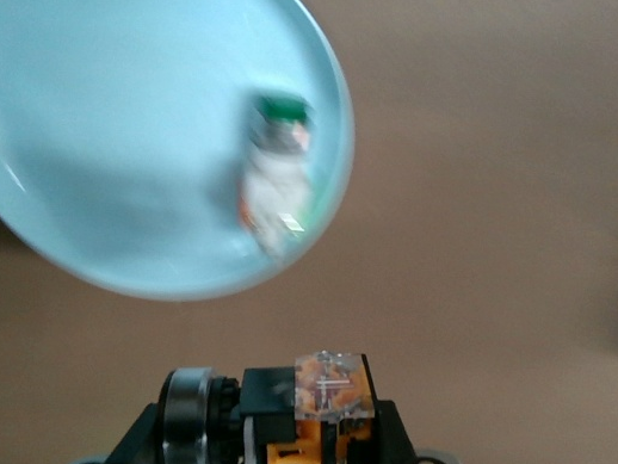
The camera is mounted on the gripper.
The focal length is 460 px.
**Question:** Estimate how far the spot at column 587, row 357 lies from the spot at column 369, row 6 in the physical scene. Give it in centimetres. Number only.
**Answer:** 34.0

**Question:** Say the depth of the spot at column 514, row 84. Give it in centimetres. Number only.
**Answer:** 25.0

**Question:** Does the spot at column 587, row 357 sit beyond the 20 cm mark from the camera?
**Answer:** yes

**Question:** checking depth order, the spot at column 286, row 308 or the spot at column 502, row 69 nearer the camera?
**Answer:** spot at column 502, row 69

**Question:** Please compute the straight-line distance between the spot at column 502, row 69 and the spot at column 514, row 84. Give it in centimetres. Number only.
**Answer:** 1.2

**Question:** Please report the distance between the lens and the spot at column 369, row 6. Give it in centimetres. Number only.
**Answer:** 22.0

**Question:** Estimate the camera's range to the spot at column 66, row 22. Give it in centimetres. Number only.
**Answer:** 20.3

